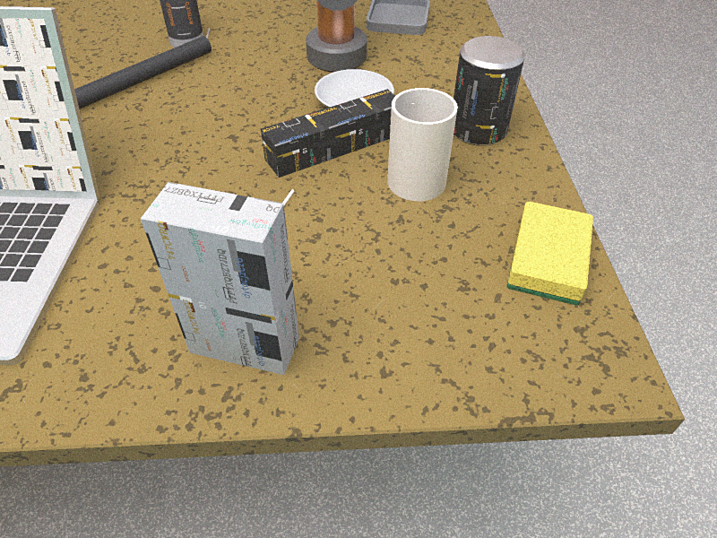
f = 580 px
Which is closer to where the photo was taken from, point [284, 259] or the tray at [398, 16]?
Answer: point [284, 259]
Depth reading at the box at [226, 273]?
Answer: 41.6 cm
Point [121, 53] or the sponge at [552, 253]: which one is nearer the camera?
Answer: the sponge at [552, 253]
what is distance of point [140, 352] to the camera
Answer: 51.6 cm
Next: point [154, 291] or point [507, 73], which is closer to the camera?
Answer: point [154, 291]
